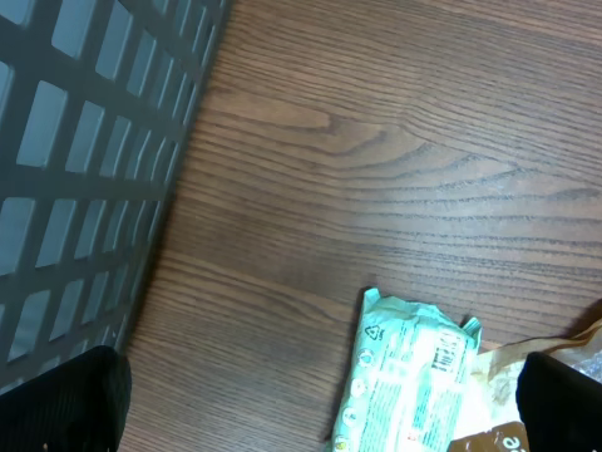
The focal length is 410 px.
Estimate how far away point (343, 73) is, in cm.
28.0
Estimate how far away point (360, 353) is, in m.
0.26
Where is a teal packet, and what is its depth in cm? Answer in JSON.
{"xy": [414, 352], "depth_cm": 25.7}
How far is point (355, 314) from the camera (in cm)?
28.3
